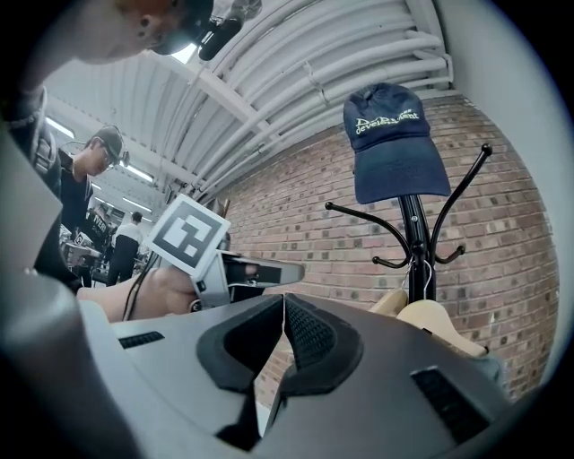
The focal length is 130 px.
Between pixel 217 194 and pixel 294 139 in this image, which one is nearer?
pixel 294 139

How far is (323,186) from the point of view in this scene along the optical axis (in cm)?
84.6

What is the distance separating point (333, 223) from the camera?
716 millimetres

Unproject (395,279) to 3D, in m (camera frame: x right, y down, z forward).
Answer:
(0.449, 0.215, 0.444)

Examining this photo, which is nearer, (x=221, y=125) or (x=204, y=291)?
(x=204, y=291)

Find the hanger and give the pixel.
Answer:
[439,318]

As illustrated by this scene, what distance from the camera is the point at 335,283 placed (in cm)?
59.4

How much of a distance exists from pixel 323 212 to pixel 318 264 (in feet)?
0.973

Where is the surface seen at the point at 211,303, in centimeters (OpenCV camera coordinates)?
(-7.3, 7.5, 11.2)

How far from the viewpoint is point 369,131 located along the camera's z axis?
0.446 feet

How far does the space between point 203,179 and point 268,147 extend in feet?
4.348

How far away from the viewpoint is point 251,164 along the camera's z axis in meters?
1.596

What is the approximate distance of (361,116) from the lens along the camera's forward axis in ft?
0.489

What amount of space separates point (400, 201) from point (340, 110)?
105.7 centimetres

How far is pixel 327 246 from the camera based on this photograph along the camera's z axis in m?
0.691

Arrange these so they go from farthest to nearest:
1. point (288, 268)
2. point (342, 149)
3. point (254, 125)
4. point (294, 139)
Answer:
point (294, 139) > point (254, 125) > point (342, 149) > point (288, 268)

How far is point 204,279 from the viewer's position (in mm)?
112

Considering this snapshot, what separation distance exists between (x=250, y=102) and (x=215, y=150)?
3.176 ft
